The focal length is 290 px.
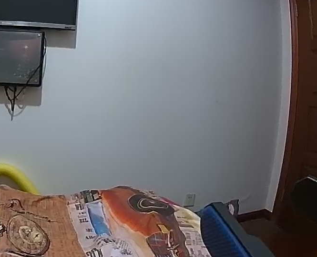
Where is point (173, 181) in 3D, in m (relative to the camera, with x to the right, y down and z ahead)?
(0.105, 0.346, 1.914)

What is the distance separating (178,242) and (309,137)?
1.675m

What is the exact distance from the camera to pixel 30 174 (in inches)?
58.44

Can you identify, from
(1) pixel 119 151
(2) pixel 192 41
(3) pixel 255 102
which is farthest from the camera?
(3) pixel 255 102

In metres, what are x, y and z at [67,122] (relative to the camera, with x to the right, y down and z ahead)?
(-0.498, -0.035, 1.543)

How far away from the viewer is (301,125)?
211.6 cm

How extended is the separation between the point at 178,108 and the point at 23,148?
96.0cm

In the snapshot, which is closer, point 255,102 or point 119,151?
point 119,151

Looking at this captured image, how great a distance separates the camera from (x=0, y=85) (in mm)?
1306

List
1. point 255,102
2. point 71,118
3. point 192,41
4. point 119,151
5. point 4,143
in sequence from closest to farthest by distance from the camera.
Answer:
1. point 4,143
2. point 71,118
3. point 119,151
4. point 192,41
5. point 255,102

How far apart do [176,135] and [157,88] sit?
0.325m

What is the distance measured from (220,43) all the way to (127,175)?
108.5 centimetres

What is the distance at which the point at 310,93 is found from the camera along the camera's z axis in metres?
2.029

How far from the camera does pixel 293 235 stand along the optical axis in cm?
201.6

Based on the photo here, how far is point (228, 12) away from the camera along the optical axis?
6.442 ft

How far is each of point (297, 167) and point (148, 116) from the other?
4.239ft

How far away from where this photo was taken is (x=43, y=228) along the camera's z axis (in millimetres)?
767

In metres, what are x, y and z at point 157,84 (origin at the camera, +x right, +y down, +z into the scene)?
(-0.002, -0.264, 1.765)

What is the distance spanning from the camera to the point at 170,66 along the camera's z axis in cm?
178.8

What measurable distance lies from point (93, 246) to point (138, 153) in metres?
1.034

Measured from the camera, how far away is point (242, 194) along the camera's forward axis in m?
2.247

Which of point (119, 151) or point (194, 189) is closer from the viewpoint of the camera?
point (119, 151)

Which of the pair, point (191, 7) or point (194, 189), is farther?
point (194, 189)
